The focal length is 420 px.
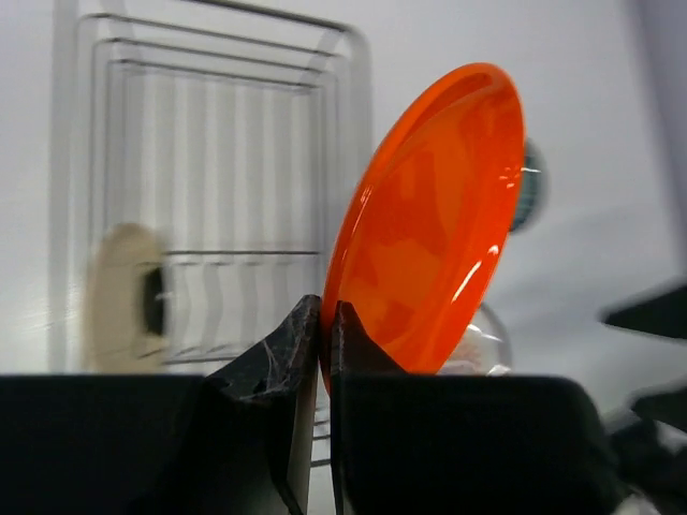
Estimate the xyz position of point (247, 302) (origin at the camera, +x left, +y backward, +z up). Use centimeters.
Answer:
(10.4, -45.8, -4.4)

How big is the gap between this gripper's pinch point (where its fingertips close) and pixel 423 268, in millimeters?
72

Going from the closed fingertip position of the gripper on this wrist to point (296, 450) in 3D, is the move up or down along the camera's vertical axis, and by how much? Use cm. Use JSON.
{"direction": "down", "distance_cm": 1.8}

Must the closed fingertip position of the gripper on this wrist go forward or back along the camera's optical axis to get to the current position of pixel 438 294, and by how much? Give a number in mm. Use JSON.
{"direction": "forward", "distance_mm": 64}

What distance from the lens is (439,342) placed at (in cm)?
21.5

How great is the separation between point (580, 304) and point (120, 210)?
620mm

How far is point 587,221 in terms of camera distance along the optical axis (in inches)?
25.12

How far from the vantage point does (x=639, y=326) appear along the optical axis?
33.6cm

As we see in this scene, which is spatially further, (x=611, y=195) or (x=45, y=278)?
(x=611, y=195)

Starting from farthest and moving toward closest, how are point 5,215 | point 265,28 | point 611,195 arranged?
point 611,195, point 265,28, point 5,215

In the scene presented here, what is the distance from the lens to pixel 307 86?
0.498m

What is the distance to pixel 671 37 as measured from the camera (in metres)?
0.679

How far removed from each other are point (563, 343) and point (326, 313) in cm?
58.7

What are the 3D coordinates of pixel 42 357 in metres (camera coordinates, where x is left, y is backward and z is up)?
(0.283, -0.392, -0.091)

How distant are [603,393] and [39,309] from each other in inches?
28.89

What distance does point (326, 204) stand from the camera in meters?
0.497

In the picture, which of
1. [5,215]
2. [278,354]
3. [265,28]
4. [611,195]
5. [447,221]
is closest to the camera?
[278,354]

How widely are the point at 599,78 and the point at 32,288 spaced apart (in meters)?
0.818

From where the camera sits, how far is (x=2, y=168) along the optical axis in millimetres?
389

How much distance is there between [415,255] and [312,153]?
12.92 inches

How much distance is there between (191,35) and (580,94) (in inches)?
22.39

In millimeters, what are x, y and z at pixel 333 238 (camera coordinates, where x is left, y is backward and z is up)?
(12, -497, 27)

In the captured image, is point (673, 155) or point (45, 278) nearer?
point (45, 278)

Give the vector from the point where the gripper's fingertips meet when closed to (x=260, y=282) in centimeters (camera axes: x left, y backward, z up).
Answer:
(8.5, -31.5, -0.7)

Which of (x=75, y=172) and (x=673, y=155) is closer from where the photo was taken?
(x=75, y=172)

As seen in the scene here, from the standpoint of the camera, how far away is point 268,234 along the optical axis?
1.543 feet

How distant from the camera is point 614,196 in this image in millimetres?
660
